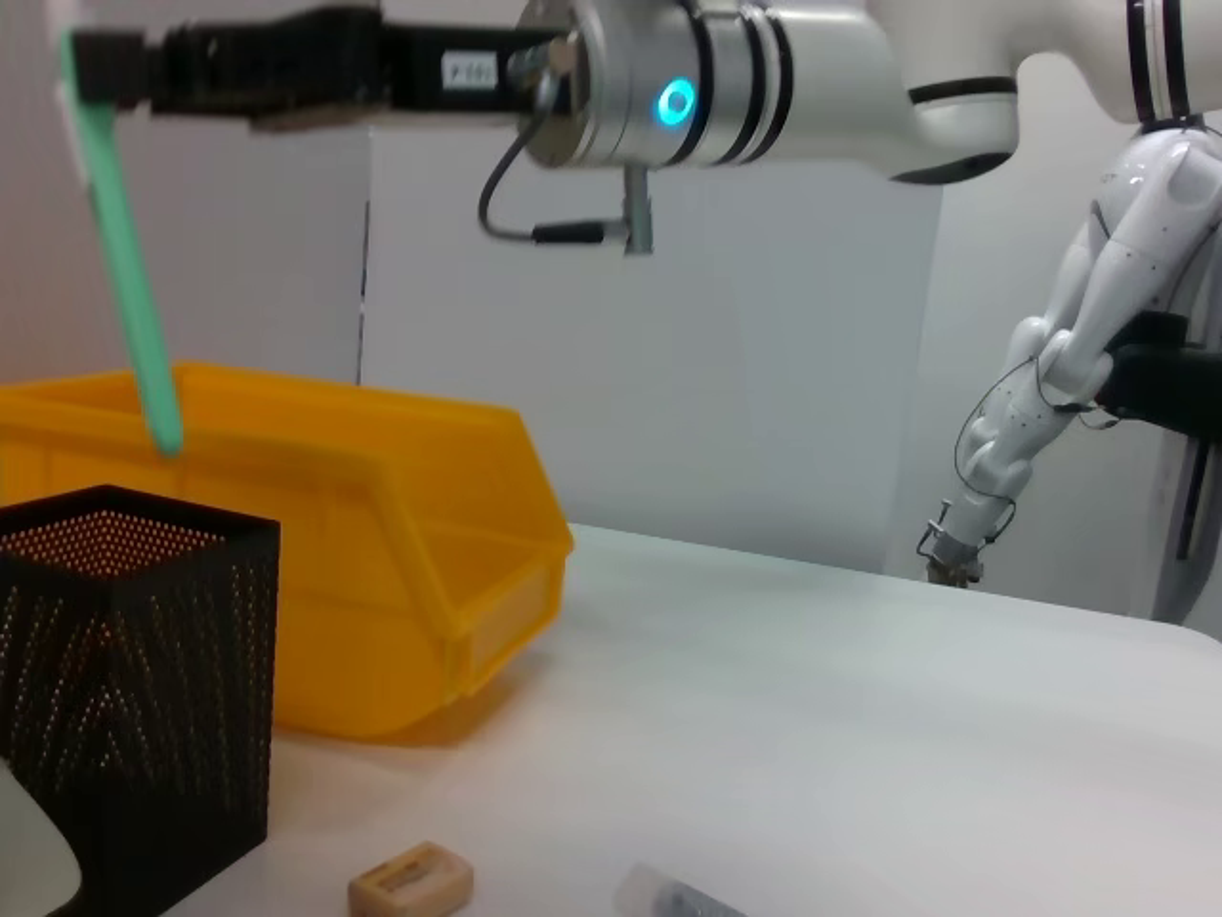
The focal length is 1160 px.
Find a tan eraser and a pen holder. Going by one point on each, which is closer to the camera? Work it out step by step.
Tan eraser: pixel (430, 879), depth: about 35.5 cm
Pen holder: pixel (138, 600), depth: about 31.3 cm
Comparison: 31.3 < 35.5
Closer to the camera: pen holder
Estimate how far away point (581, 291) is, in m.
0.829
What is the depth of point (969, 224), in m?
2.470
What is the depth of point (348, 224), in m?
0.835
